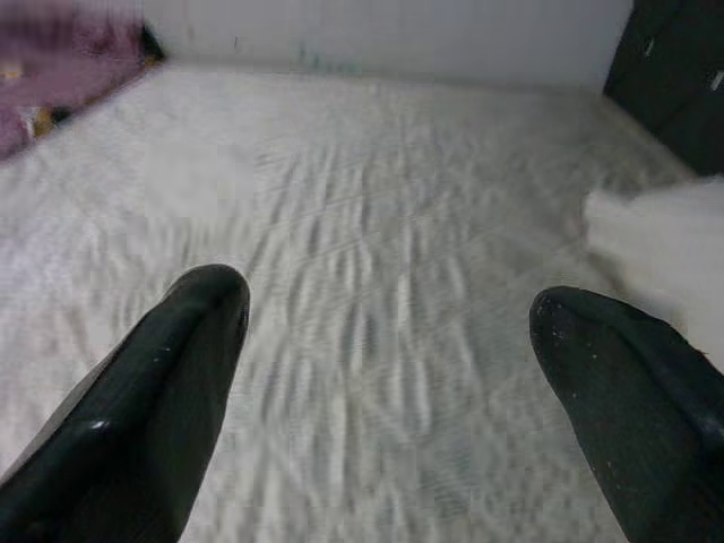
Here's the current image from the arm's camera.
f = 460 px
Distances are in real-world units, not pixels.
The Euclidean distance from the spot at (661, 179) to the spot at (289, 223) measures 74.4 cm.
Between the spot at (132, 52) and the spot at (289, 223), the lens is nearest to the spot at (289, 223).
In camera coordinates, the spot at (681, 375) has a depth of 6.2 cm.
In camera coordinates, the spot at (295, 255) has a depth of 64.4 cm.
